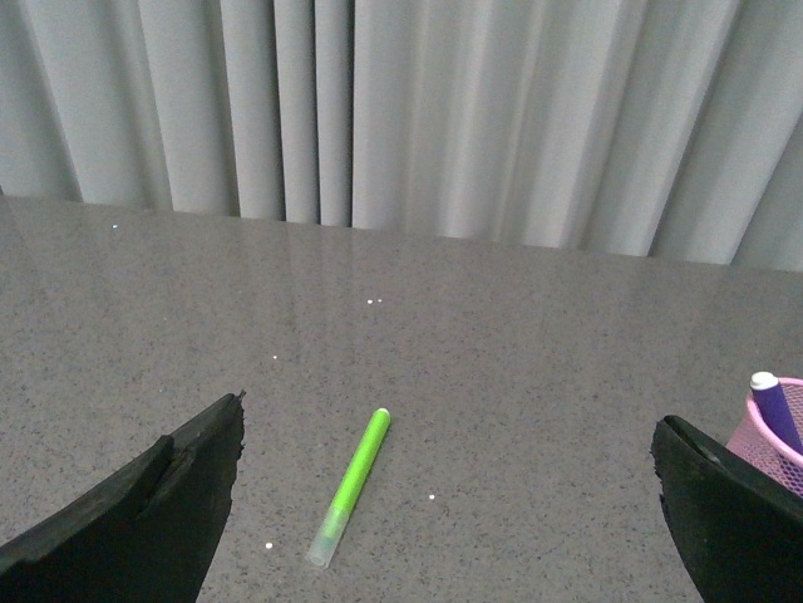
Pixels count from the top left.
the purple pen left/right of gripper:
Right.
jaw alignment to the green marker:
Left by 4.7 cm, down by 21.1 cm.
